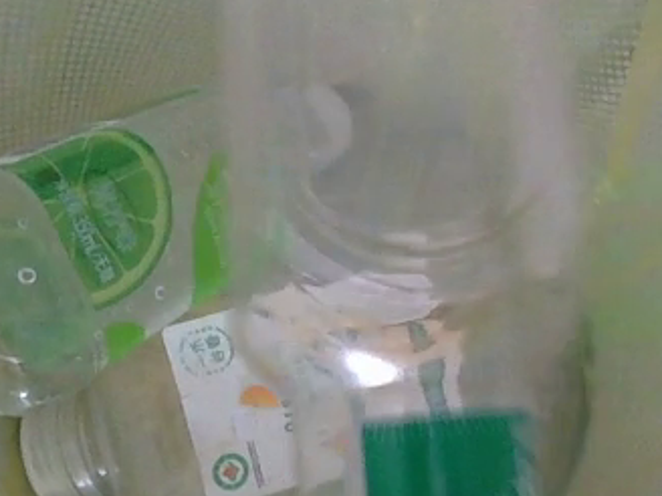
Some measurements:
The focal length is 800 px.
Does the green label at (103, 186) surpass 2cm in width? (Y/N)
Y.
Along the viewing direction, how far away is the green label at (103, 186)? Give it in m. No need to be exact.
Depth: 0.20m.
